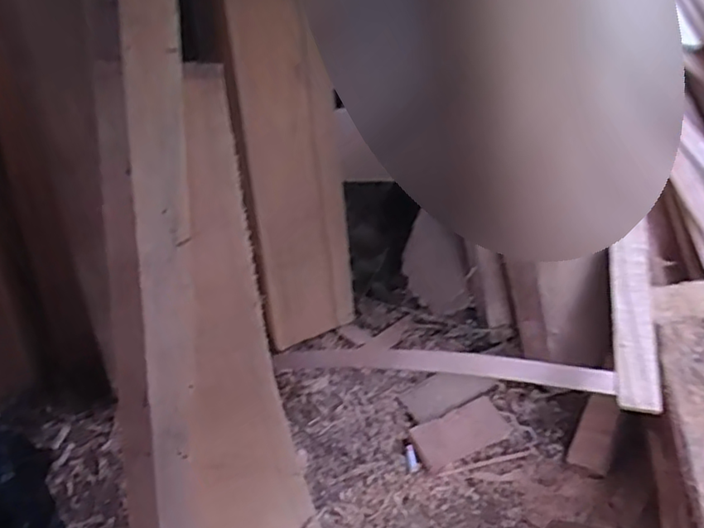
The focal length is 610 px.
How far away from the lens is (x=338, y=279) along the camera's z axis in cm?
80.5

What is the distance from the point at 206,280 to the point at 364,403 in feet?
1.070

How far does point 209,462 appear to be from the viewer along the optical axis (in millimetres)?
576

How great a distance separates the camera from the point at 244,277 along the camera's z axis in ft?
1.712

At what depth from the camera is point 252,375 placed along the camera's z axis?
557 millimetres

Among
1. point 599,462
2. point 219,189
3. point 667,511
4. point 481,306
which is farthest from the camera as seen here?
point 481,306

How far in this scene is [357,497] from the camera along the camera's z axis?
2.206 ft

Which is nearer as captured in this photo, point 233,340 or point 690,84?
point 233,340

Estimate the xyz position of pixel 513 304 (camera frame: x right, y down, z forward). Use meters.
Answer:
(0.199, 0.049, 0.748)

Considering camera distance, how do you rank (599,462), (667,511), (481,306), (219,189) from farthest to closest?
(481,306)
(599,462)
(667,511)
(219,189)

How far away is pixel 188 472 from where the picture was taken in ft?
1.809

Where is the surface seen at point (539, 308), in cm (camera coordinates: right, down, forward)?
(22.2, 5.2, 71.8)

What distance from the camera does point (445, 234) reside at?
859 mm

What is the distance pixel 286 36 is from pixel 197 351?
0.337 metres

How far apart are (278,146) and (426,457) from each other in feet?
1.300

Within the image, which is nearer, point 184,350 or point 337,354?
point 184,350

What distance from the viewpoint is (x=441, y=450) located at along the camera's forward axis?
702 mm

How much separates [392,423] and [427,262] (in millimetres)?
241

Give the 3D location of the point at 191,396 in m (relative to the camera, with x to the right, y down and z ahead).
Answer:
(-0.141, 0.117, 0.532)

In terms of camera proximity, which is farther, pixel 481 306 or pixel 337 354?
pixel 481 306

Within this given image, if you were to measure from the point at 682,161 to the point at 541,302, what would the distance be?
0.692 feet

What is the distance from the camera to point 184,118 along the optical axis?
1.546 feet

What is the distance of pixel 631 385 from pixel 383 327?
38.6cm
